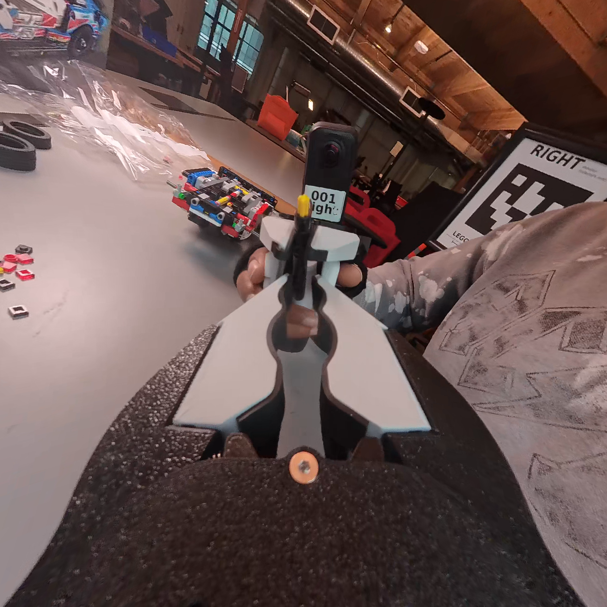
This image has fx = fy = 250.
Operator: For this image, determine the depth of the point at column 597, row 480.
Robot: Looks like 14 centimetres.
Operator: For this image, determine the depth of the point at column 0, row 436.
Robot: Looks like 13 centimetres.
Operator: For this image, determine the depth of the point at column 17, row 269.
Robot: Looks like 20 centimetres.
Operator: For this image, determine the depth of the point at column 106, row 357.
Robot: Looks like 19 centimetres.
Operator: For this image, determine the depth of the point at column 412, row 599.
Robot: Looks like 4 centimetres.
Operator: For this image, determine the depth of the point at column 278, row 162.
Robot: Looks like 109 centimetres.
